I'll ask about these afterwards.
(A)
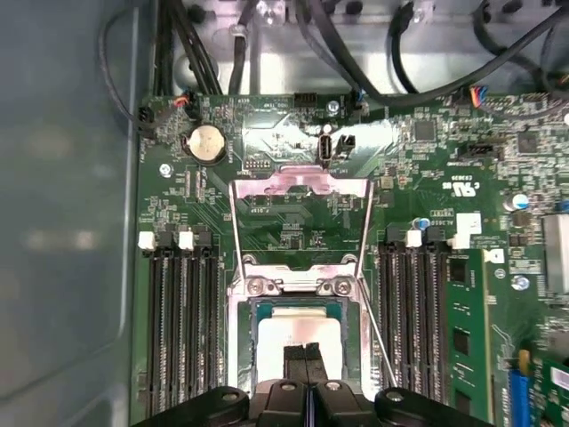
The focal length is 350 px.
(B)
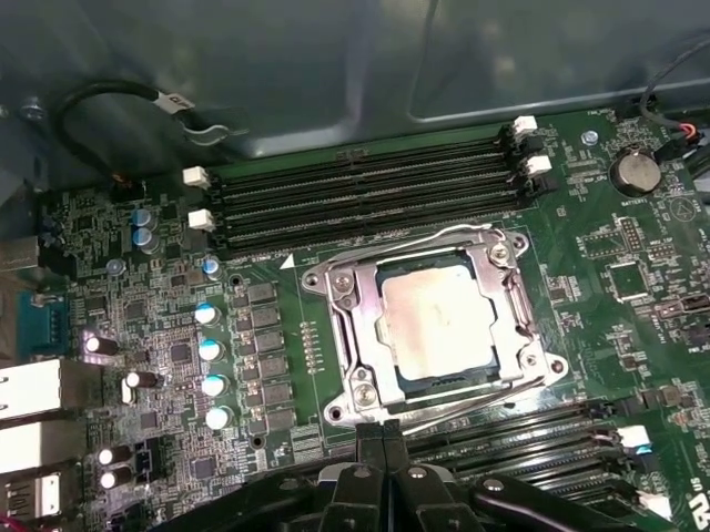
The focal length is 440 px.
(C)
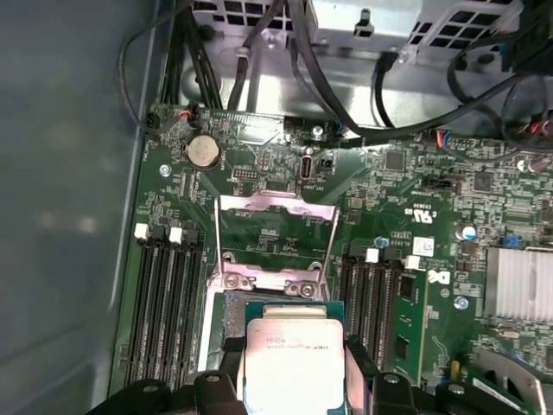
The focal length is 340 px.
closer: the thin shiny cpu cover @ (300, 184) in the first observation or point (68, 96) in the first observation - Point (68, 96) in the first observation
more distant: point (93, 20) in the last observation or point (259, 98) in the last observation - Point (259, 98) in the last observation
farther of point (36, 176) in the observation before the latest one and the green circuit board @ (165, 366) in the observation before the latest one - The green circuit board @ (165, 366) in the observation before the latest one
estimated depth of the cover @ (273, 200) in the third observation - 9 inches
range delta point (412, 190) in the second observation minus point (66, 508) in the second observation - 2 inches
